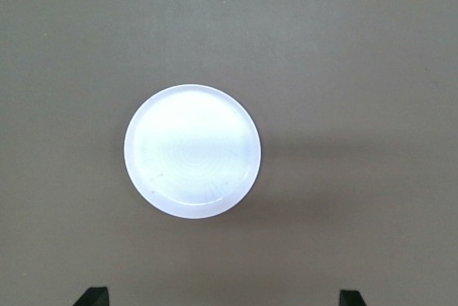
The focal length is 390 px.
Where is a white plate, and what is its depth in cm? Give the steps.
Position in the image: (191, 139)
Opposite edges: (124, 151), (260, 151)
Size in the image = 260 - 124 = 136 px
True size: about 18.4 cm
Depth = focal length * true size / size in the image = 390 * 18.4 / 136 = 52.8 cm
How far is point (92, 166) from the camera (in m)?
0.547
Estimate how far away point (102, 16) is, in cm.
51.0
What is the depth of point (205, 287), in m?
0.583
